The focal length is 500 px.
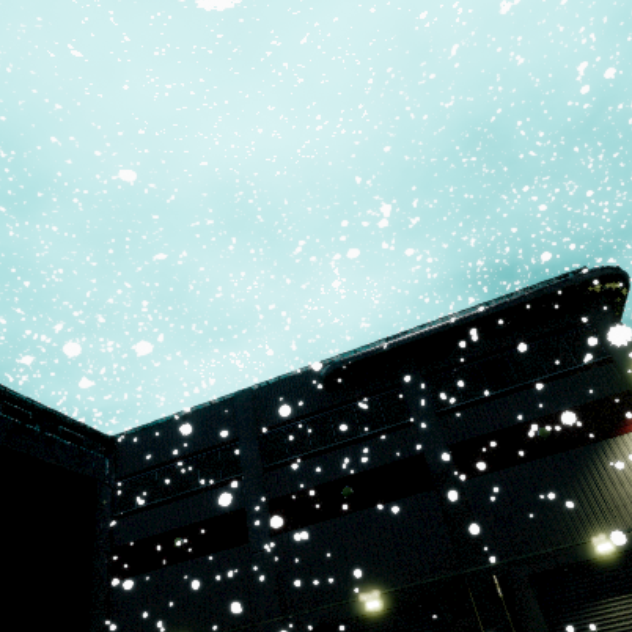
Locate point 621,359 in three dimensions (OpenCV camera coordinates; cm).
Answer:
(1163, 174, 1940)

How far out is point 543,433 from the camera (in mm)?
19028

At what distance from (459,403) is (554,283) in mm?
6201

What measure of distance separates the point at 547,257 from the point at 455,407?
12981 mm

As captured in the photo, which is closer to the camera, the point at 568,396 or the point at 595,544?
the point at 595,544

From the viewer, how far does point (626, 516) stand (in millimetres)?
16955

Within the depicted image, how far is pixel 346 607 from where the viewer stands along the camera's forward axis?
1839cm

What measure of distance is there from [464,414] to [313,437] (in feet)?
21.7

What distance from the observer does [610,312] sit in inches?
806

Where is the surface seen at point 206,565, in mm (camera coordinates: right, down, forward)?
(-4661, 10653, 21010)

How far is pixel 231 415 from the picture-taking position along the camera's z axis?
2442 cm

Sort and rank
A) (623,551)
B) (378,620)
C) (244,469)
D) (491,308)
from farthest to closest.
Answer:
(244,469), (491,308), (378,620), (623,551)

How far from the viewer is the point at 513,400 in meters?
20.2

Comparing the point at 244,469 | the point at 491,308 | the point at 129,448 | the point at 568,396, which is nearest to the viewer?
the point at 568,396

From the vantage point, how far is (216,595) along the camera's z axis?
66.4ft

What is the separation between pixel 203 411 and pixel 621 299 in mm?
19644

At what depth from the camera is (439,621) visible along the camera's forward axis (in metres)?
17.5

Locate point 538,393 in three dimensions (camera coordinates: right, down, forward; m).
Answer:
(8.75, 3.17, 20.00)

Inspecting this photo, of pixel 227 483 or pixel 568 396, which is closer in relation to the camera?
pixel 568 396

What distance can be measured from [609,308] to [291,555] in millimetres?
16216

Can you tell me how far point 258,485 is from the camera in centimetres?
2184

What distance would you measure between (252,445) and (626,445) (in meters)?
14.9

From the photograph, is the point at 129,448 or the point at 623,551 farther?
the point at 129,448
